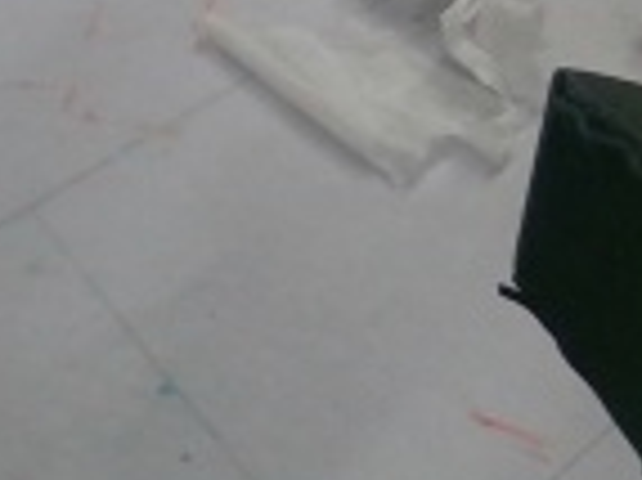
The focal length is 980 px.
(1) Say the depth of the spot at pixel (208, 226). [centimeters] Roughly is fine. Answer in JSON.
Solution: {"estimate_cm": 18}
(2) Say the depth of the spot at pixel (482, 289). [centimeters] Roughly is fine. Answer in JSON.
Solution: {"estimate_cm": 19}
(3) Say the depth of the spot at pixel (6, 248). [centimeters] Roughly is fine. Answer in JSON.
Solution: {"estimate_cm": 17}
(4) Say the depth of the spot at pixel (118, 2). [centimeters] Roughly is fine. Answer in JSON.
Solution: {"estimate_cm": 20}
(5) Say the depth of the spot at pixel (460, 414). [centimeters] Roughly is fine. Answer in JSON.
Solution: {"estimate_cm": 17}
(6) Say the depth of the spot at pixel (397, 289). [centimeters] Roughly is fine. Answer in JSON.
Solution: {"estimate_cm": 18}
